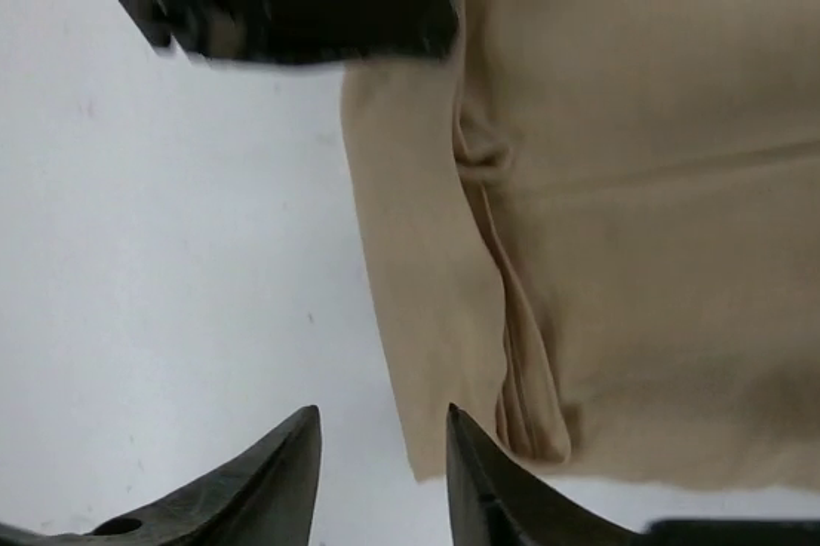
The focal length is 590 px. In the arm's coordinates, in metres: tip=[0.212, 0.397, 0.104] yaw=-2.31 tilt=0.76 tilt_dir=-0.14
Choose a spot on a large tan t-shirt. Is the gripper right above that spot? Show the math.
Large tan t-shirt: pixel (613, 199)
Spot straight below the gripper: (486, 355)
Error right in the picture ≈ 0.037 m
Error up in the picture ≈ 0.055 m
Picture right, in the arm's axes = (cos(yaw), sin(yaw)) = (cos(-2.31), sin(-2.31)) = (-0.674, -0.739)
Picture up, in the arm's axes = (-sin(yaw), cos(yaw)) = (0.739, -0.674)
Move = error right × picture right + error up × picture up = 0.037 × (-0.674, -0.739) + 0.055 × (0.739, -0.674) = (0.016, -0.064) m
New position = tip + move = (0.212, 0.397) + (0.016, -0.064) = (0.228, 0.333) m
Distance to move = √(0.016² + (-0.064)²) = 0.066 m
Lined up (within 0.02 m)? 0.066 ≥ 0.02, so no
